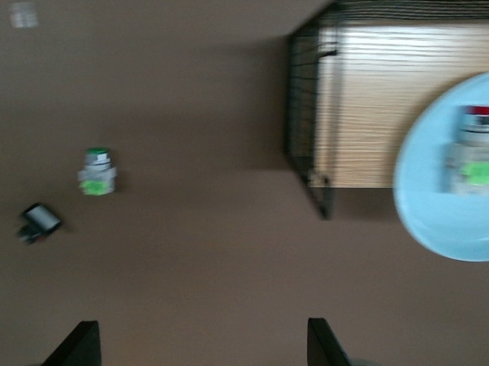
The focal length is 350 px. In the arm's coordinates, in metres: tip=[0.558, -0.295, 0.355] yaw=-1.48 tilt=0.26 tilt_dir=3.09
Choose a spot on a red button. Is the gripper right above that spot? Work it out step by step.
Red button: pixel (479, 151)
Where the gripper would land: (229, 152)
Error right in the image ~ 0.230 m
Error up in the image ~ 0.040 m
Image right, in the arm's axes = (cos(yaw), sin(yaw)) = (cos(-1.48), sin(-1.48)) = (0.091, -0.996)
Image up, in the arm's axes = (-sin(yaw), cos(yaw)) = (0.996, 0.091)
Move = error right * image right + error up * image up = 0.230 * (0.091, -0.996) + 0.040 * (0.996, 0.091) = (0.061, -0.225) m
Target = tip + move = (0.558, -0.295) + (0.061, -0.225) = (0.619, -0.520) m
Length of the move = sqrt(0.061**2 + (-0.225)**2) = 0.233 m
Lined up (within 0.02 m)? 0.233 >= 0.02, so no
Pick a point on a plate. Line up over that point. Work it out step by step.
Plate: pixel (444, 209)
Where the gripper would land: (229, 152)
Error right in the image ~ 0.222 m
Error up in the image ~ -0.025 m
Image right, in the arm's axes = (cos(yaw), sin(yaw)) = (cos(-1.48), sin(-1.48)) = (0.091, -0.996)
Image up, in the arm's axes = (-sin(yaw), cos(yaw)) = (0.996, 0.091)
Move = error right * image right + error up * image up = 0.222 * (0.091, -0.996) + (-0.025) * (0.996, 0.091) = (-0.005, -0.223) m
Target = tip + move = (0.558, -0.295) + (-0.005, -0.223) = (0.553, -0.518) m
Length of the move = sqrt((-0.005)**2 + (-0.223)**2) = 0.223 m
Lined up before the move (within 0.02 m)? 0.223 >= 0.02, so no
